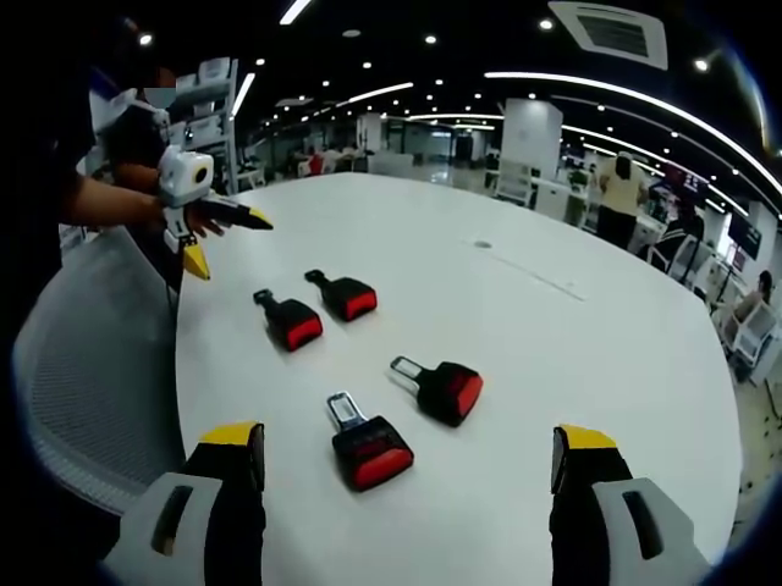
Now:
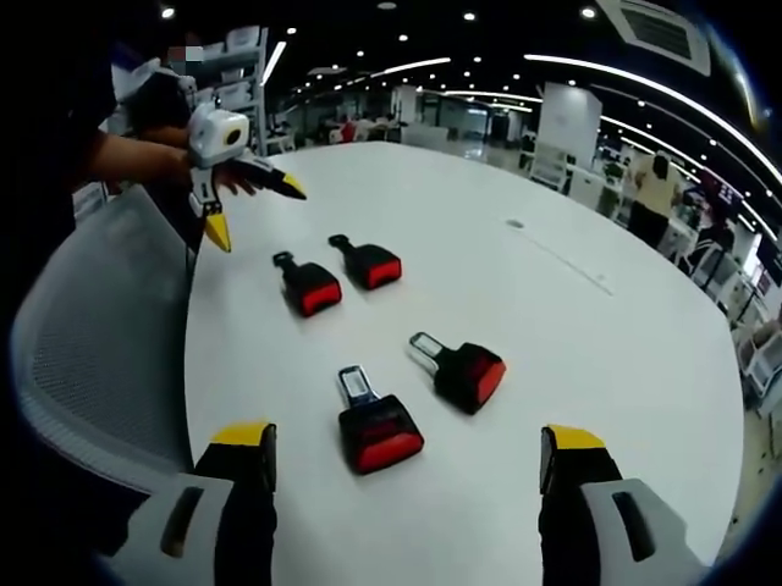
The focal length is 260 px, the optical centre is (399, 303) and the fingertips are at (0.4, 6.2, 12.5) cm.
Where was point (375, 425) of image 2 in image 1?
[366, 445]
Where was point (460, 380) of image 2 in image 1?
[440, 397]
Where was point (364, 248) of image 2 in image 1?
[340, 282]
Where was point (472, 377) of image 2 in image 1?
[451, 393]
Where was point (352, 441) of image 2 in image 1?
[347, 461]
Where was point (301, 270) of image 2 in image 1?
[282, 307]
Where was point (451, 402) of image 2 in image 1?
[435, 417]
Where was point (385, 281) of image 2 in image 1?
[362, 312]
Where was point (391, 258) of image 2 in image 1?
[366, 289]
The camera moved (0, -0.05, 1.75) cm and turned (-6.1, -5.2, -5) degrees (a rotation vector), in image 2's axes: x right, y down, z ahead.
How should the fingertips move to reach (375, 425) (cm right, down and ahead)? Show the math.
Match in image 1: (366, 445)
Lens distortion: too large to triangulate
Estimated depth ≈ 16.5 cm
Right of the camera ≈ -1.7 cm
Down from the camera ≈ 8.5 cm
From the fingertips = (right, down, depth) - fingertips = (-1.7, 8.5, 16.5) - (0.4, 6.2, 12.5) = (-2.1, 2.3, 4.0) cm
Would closing now pinch that exact spot? no
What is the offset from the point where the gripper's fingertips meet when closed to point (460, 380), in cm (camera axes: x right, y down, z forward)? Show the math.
Match in image 1: (440, 397)
Lens distortion: small
Corrected for the turn = (440, 397) rotated by (6.1, 5.2, 5) degrees = (456, 372)
Shift in y = 372 - 380 = -8 px, too small to triangulate
Estimated depth ≈ 19.5 cm
Right of the camera ≈ 4.8 cm
Down from the camera ≈ 6.1 cm
From the fingertips = (right, down, depth) - fingertips = (4.8, 6.1, 19.5) - (0.4, 6.2, 12.5) = (4.4, -0.1, 7.0) cm
Would closing now pinch that exact spot? no
